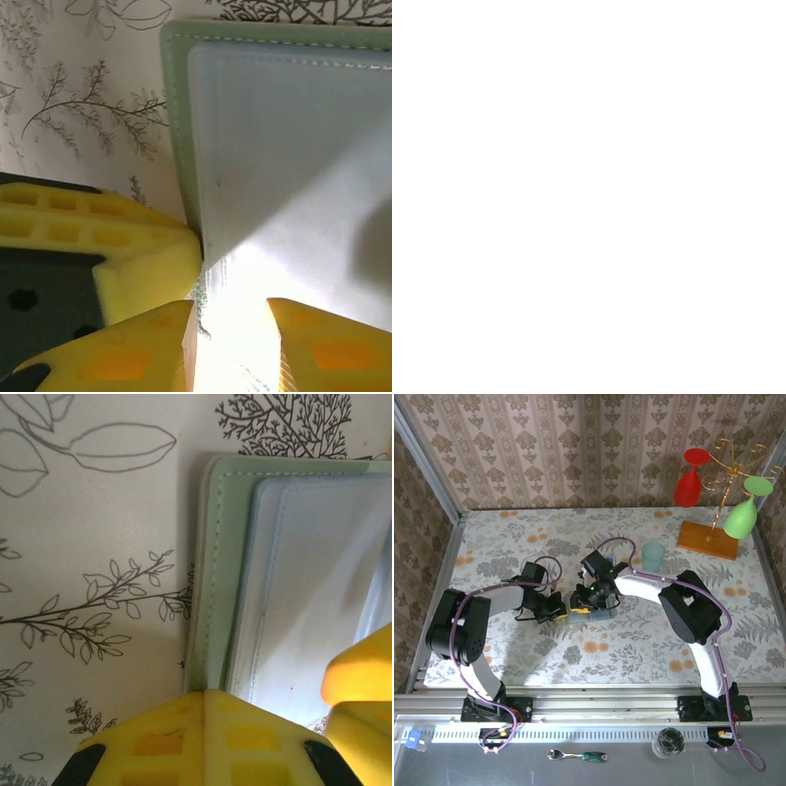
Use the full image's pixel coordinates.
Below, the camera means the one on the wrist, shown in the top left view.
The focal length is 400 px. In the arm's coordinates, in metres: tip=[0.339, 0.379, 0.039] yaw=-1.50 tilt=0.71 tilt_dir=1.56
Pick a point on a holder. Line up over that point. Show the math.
Holder: pixel (326, 157)
Where the gripper would land: (280, 274)
Error right in the picture ~ 0.011 m
Error up in the picture ~ 0.037 m
Picture right, in the arm's axes = (cos(yaw), sin(yaw)) = (cos(-1.50), sin(-1.50)) = (0.071, -0.997)
Picture up, in the arm's axes = (-sin(yaw), cos(yaw)) = (0.997, 0.071)
Move = error right * picture right + error up * picture up = 0.011 * (0.071, -0.997) + 0.037 * (0.997, 0.071) = (0.038, -0.008) m
New position = tip + move = (0.339, 0.379) + (0.038, -0.008) = (0.377, 0.371) m
Length of the move = sqrt(0.038**2 + (-0.008)**2) = 0.039 m
Lined up already (within 0.02 m)? 0.039 >= 0.02, so no
